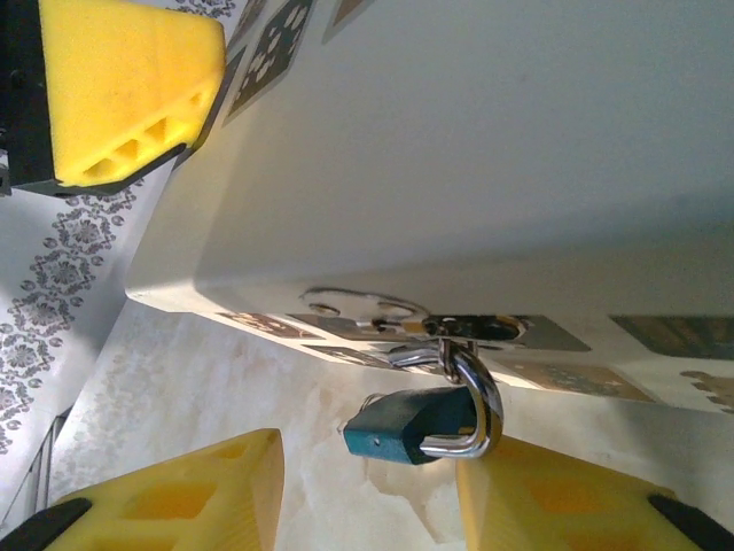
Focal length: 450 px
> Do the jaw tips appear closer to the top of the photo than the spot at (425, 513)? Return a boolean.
True
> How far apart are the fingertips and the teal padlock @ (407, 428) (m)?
Roughly 0.018 m
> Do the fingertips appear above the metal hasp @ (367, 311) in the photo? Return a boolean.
False
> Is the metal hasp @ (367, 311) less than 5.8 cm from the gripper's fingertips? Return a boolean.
True
